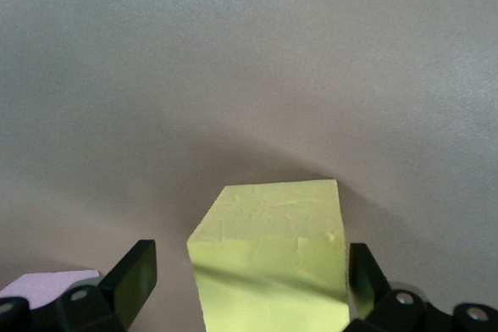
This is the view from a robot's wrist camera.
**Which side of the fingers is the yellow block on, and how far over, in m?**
right by 0.008 meters

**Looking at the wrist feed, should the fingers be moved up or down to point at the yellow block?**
up

